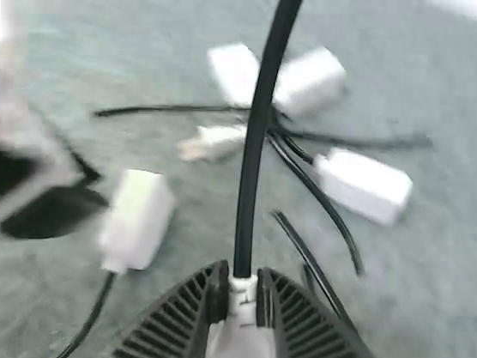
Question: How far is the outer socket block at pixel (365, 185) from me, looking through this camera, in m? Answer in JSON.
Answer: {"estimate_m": 0.240}

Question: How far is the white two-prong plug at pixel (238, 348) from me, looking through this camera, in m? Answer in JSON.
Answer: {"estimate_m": 0.129}

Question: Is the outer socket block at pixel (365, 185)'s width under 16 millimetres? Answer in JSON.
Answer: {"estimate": false}

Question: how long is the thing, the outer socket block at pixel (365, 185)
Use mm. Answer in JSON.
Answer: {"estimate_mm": 63}

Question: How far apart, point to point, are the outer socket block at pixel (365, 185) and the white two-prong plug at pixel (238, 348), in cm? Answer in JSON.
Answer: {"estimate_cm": 14.5}

